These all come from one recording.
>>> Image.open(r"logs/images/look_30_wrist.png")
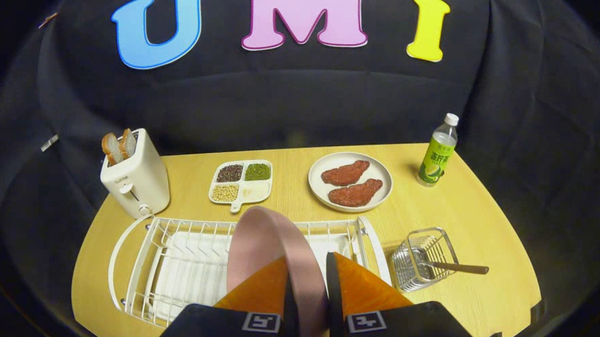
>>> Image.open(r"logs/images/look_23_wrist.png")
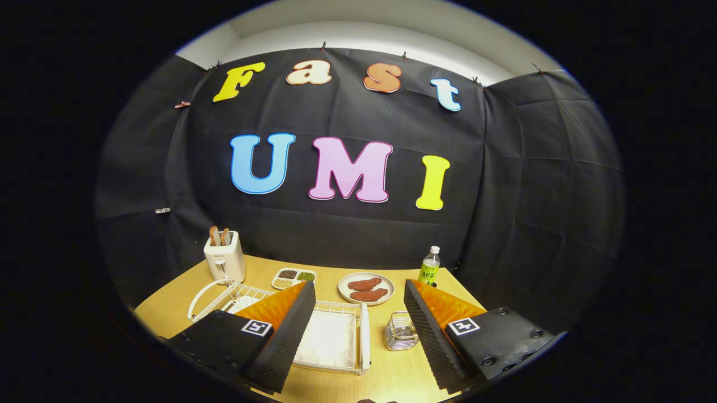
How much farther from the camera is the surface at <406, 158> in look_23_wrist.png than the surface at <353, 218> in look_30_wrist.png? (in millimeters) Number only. 346
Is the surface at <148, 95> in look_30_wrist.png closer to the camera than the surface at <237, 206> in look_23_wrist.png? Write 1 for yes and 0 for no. 1
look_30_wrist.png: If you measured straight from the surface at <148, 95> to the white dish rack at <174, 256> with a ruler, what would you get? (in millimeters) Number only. 509
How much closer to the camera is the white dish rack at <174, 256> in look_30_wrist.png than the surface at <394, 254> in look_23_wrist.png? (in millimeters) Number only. 497
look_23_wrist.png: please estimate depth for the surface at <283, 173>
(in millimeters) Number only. 706
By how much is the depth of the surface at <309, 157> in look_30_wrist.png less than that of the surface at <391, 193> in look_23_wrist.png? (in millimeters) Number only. 196
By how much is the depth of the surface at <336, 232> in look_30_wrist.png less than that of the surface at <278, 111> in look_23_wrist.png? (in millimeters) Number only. 231
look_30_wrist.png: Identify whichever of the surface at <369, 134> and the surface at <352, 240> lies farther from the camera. surface at <369, 134>
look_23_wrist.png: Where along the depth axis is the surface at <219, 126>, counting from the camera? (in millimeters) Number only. 594
